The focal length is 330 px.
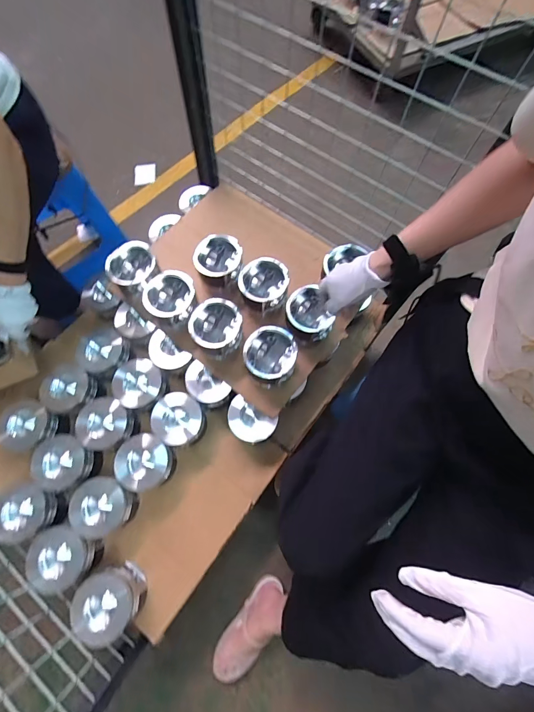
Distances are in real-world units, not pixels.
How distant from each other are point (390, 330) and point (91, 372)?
29.92 inches

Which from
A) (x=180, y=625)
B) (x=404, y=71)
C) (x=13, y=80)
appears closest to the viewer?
(x=13, y=80)

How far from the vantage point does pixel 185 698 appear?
2.714ft

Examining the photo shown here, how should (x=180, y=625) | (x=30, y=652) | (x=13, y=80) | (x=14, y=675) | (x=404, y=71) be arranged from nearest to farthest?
1. (x=14, y=675)
2. (x=30, y=652)
3. (x=13, y=80)
4. (x=180, y=625)
5. (x=404, y=71)

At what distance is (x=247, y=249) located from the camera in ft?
2.930

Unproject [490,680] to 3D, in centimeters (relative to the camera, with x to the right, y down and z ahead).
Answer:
(18.4, 26.7, 28.4)

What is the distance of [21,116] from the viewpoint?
632 millimetres

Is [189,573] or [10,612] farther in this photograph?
[189,573]

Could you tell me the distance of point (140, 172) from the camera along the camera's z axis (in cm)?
132.1

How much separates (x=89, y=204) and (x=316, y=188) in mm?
665

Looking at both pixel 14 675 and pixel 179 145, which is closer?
pixel 14 675

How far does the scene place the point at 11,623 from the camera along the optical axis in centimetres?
53.4

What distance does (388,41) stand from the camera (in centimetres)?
116.7

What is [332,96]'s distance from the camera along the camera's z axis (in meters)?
0.573

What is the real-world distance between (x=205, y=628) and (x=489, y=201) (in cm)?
111.6

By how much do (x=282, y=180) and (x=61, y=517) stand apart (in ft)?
3.070

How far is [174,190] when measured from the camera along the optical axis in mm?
1277

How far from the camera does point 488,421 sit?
436mm

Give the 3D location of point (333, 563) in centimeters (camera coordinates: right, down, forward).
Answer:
(10.3, 32.3, 52.7)

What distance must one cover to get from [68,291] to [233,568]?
2.947 ft

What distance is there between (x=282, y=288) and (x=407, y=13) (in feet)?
3.791

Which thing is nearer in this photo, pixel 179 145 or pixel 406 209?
pixel 406 209

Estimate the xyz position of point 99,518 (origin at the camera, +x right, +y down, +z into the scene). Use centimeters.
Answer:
(-34.6, 33.3, 67.9)
